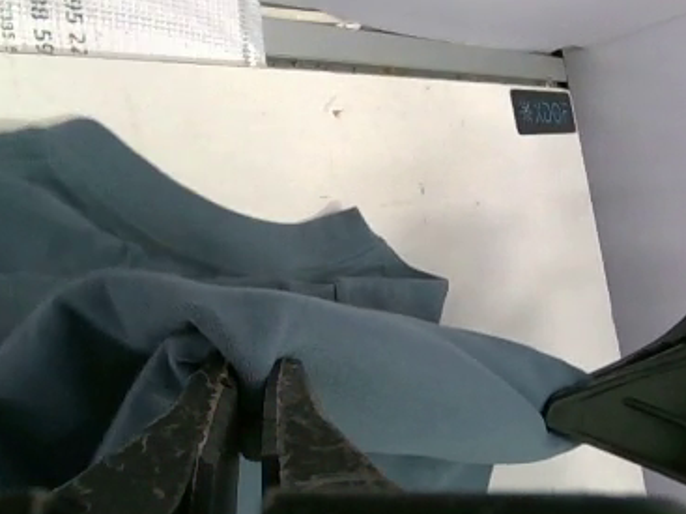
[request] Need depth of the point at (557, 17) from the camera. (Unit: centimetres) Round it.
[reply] Approx. 55 centimetres.
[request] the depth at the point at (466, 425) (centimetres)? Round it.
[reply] Approx. 25 centimetres.
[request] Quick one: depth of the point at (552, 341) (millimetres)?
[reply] Approx. 548 millimetres.
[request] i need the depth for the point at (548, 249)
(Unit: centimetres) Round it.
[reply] Approx. 56 centimetres.
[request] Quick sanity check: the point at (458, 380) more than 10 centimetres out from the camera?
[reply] Yes.
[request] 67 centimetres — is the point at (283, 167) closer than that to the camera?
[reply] Yes.
